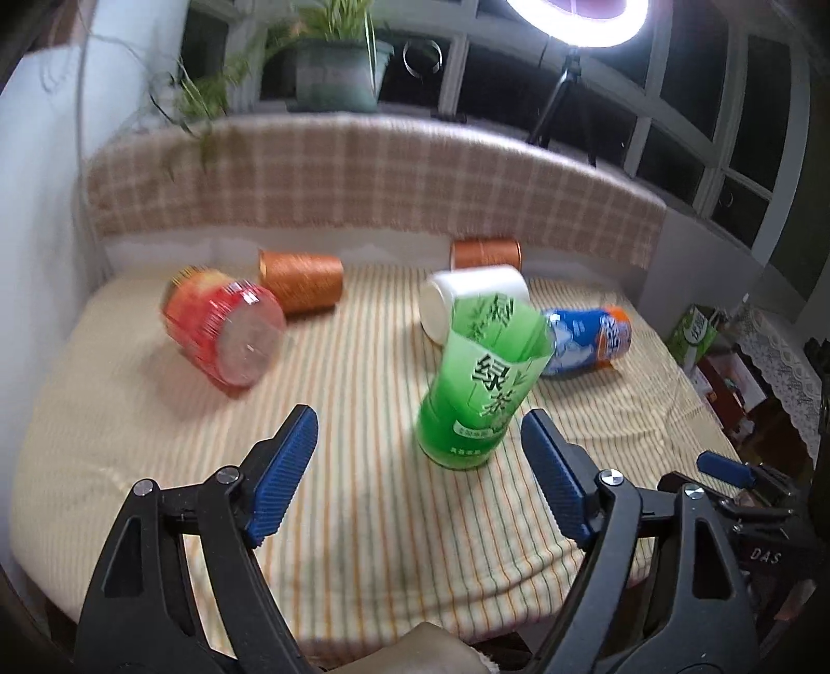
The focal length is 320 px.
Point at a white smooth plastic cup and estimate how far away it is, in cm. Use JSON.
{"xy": [442, 289], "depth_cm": 29.1}
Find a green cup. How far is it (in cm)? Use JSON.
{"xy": [476, 352], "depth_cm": 15.3}
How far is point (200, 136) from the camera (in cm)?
25.9
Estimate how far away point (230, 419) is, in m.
0.219
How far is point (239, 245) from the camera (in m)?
0.371
